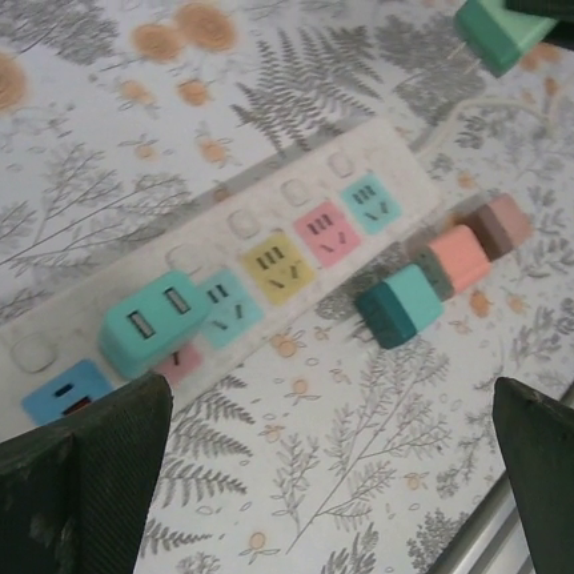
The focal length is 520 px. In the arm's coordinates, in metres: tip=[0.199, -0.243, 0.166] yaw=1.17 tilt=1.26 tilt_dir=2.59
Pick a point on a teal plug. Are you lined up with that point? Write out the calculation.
Teal plug: pixel (145, 326)
Where the gripper would land, going straight down: (207, 445)
Gap right in the picture ~ -0.046 m
Gap up in the picture ~ 0.036 m
Picture right, in the arm's axes = (cos(yaw), sin(yaw)) = (cos(1.17), sin(1.17)) = (0.390, 0.921)
Picture up, in the arm's axes = (-sin(yaw), cos(yaw)) = (-0.921, 0.390)
Move = gap right * picture right + gap up * picture up = -0.046 * (0.390, 0.921) + 0.036 * (-0.921, 0.390) = (-0.051, -0.028) m
Target = tip + move = (0.199, -0.243) + (-0.051, -0.028) = (0.148, -0.271) m
Length of the move = sqrt((-0.051)**2 + (-0.028)**2) = 0.058 m
Lined up (within 0.02 m)? 0.058 >= 0.02, so no
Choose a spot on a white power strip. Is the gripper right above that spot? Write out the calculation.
White power strip: pixel (366, 167)
Where the gripper would land, going straight down: (207, 445)
Gap right in the picture ~ 0.081 m
Gap up in the picture ~ 0.181 m
Picture right, in the arm's axes = (cos(yaw), sin(yaw)) = (cos(1.17), sin(1.17)) = (0.390, 0.921)
Picture up, in the arm's axes = (-sin(yaw), cos(yaw)) = (-0.921, 0.390)
Move = gap right * picture right + gap up * picture up = 0.081 * (0.390, 0.921) + 0.181 * (-0.921, 0.390) = (-0.135, 0.145) m
Target = tip + move = (0.199, -0.243) + (-0.135, 0.145) = (0.064, -0.098) m
Length of the move = sqrt((-0.135)**2 + 0.145**2) = 0.198 m
Lined up (within 0.02 m)? 0.198 >= 0.02, so no
